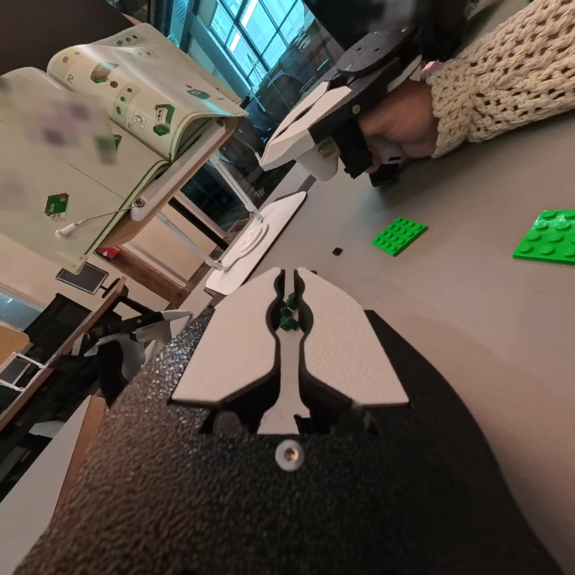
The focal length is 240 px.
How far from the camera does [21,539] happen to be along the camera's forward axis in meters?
0.264

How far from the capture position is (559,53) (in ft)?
0.486

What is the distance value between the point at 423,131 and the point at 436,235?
0.097m

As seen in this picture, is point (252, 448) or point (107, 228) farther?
point (107, 228)

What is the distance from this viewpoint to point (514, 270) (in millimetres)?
127

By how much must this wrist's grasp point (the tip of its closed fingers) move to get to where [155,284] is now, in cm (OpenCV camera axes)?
(-122.3, -2.0, 209.1)

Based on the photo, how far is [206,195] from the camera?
3711 millimetres

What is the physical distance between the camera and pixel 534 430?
0.090 metres

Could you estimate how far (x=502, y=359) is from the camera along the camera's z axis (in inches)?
4.26

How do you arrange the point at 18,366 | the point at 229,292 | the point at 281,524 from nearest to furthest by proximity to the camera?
the point at 281,524 < the point at 229,292 < the point at 18,366

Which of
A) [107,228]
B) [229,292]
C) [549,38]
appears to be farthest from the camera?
[229,292]

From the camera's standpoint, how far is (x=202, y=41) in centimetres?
488.8

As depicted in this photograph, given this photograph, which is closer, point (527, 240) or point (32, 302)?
point (527, 240)

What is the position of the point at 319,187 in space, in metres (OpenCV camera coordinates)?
(0.053, -0.166, 0.401)

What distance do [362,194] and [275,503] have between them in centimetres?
29.9

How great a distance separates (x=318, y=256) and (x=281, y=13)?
5.873m

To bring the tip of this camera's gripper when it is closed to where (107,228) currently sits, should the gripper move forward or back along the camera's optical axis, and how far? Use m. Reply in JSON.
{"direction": "forward", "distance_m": 0.149}

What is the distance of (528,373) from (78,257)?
1.307 feet

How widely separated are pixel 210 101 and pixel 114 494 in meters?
0.453

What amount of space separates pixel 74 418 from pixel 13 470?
450.8 centimetres

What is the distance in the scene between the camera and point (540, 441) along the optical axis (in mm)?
87

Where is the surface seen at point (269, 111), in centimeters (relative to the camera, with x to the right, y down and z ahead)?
(-23.6, -237.8, 325.4)

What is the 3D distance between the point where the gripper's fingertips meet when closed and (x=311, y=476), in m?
0.107

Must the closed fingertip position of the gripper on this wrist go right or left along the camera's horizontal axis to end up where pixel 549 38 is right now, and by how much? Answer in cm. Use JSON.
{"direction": "right", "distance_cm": 16.2}

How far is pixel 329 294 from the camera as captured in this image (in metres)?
0.105

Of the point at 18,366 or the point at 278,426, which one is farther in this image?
the point at 18,366

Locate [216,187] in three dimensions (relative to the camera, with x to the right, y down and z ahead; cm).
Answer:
(-111.5, -157.6, 378.3)
